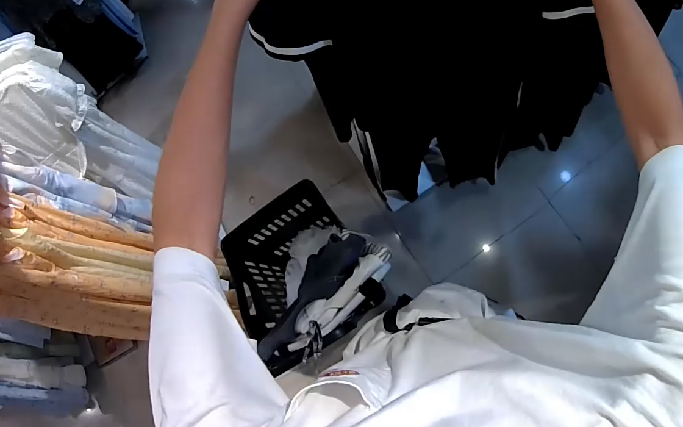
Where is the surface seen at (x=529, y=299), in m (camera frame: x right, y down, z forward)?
(0.699, 0.356, 1.285)

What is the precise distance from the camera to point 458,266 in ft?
4.79

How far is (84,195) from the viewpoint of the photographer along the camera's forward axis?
0.89 m

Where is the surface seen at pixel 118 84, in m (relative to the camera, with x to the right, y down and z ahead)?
(-1.597, -0.803, 2.173)

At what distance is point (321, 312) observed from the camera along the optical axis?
30.05 inches

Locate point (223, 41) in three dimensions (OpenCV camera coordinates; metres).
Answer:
(-0.106, -0.142, 0.287)

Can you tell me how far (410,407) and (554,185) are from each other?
1.42 m

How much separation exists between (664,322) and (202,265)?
342mm

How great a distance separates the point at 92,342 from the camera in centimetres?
161.5

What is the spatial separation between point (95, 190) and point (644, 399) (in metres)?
1.20

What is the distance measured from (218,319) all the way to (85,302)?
81.0 cm

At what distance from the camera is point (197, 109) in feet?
0.94

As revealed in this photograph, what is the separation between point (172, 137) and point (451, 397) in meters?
0.31

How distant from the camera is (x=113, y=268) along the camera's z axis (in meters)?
0.89

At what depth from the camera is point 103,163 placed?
3.722 ft

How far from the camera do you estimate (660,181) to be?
8.61 inches

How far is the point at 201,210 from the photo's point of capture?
29.2cm

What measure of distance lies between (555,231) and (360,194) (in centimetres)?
84.6
